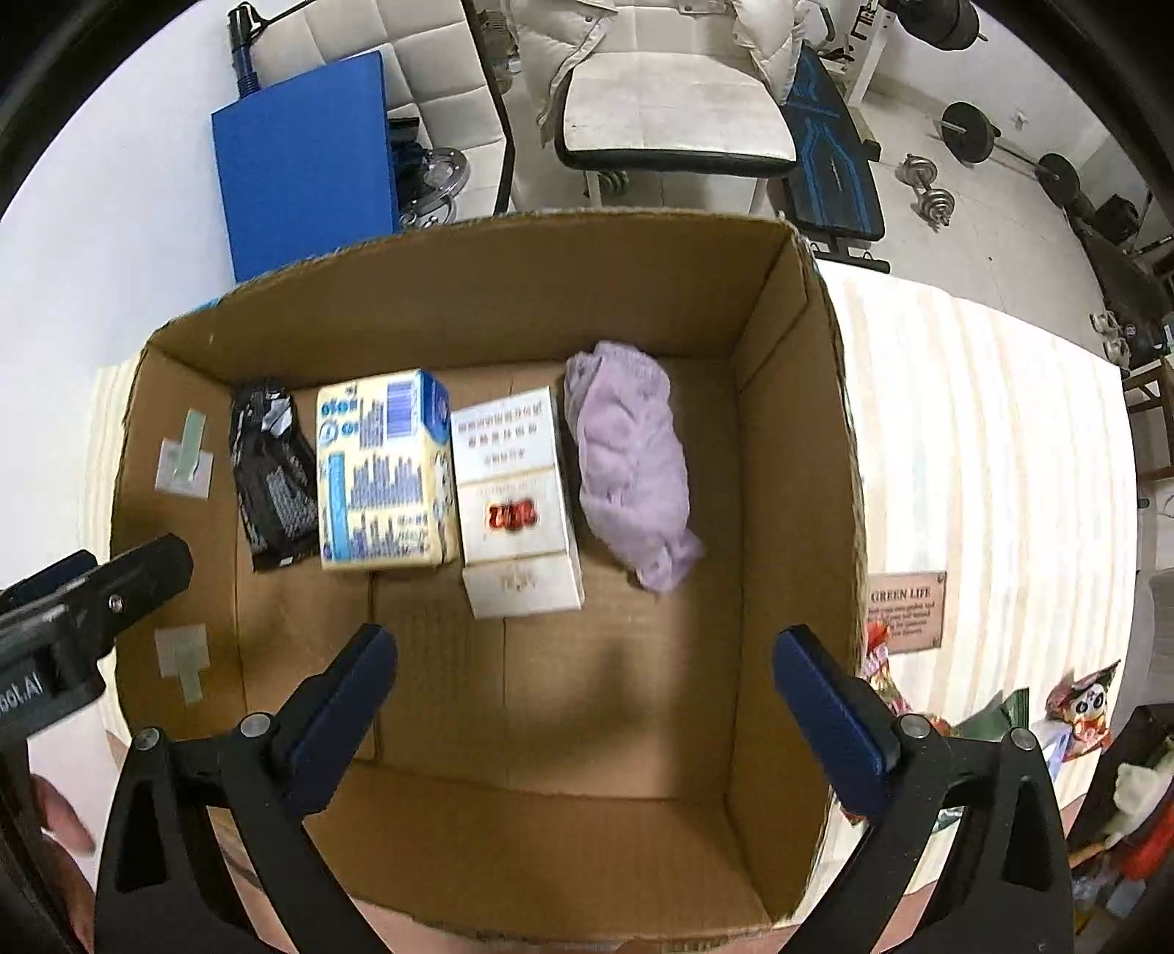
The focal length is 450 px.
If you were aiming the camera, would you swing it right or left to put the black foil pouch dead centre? Left
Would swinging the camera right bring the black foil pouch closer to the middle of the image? No
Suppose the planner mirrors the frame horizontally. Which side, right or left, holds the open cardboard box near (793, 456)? Left
